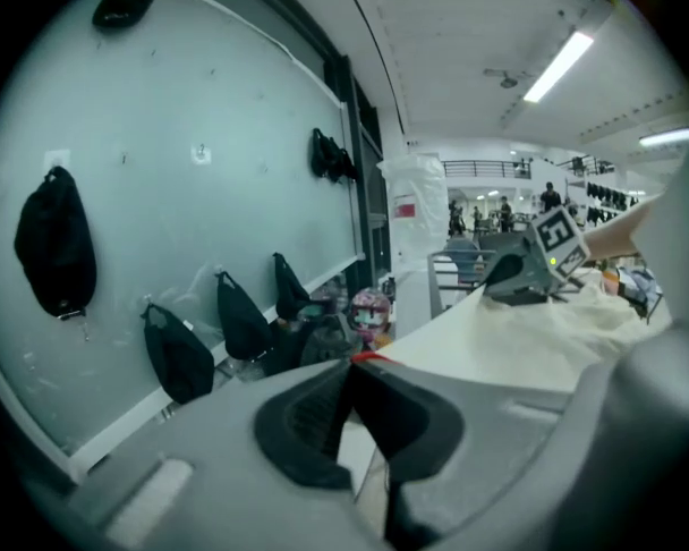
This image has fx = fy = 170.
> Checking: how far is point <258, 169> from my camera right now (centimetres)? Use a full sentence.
In this image, the depth of point <258, 169> is roughly 48.7 centimetres.
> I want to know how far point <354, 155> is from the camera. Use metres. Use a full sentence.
Along the camera's viewing axis, point <354, 155> is 1.097 metres out.
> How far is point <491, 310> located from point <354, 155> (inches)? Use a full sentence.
From point <491, 310> to point <354, 155> it is 50.5 inches.
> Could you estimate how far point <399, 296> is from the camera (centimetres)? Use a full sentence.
Measured from the camera, point <399, 296> is 78.3 centimetres away.
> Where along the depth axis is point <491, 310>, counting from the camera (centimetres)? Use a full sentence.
Relative to the camera, point <491, 310> sits at a depth of 23.7 centimetres.
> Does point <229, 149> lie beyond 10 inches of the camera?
yes
